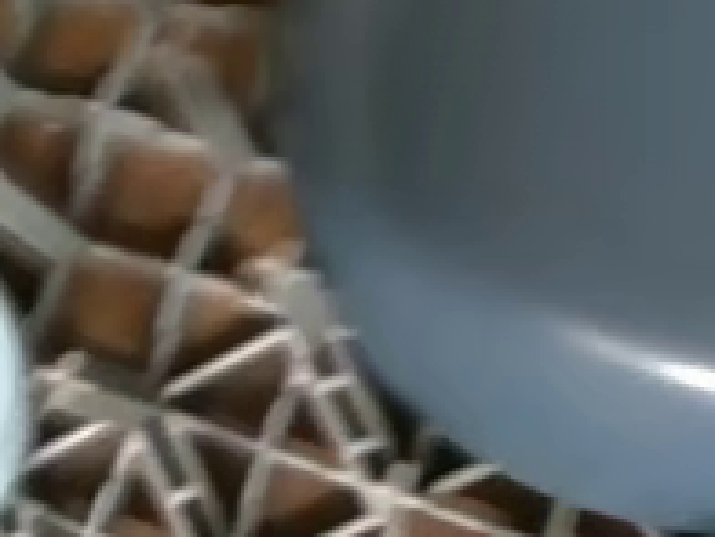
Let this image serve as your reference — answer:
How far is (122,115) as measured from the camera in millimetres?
339

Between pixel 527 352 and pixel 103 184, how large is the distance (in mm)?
154

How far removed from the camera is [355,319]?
0.819 feet

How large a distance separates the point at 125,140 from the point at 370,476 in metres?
0.118

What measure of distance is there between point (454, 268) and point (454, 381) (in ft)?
0.076

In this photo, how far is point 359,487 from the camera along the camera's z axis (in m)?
0.317

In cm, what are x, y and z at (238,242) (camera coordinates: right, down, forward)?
(-3.4, -0.7, 33.3)

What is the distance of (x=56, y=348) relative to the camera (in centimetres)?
33.2

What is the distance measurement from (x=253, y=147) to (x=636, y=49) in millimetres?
123

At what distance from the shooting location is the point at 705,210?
0.774 feet

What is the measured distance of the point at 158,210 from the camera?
33.8 cm

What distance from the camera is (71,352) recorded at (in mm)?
332

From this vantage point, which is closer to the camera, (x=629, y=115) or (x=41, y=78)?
(x=629, y=115)

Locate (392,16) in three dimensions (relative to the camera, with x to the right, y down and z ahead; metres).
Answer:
(0.006, -0.050, 0.249)

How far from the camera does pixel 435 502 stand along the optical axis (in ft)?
1.032

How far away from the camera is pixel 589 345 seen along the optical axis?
233 millimetres

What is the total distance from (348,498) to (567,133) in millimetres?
123

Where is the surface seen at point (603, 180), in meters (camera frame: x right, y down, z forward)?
(0.044, -0.016, 0.238)

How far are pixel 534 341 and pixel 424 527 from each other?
0.326ft
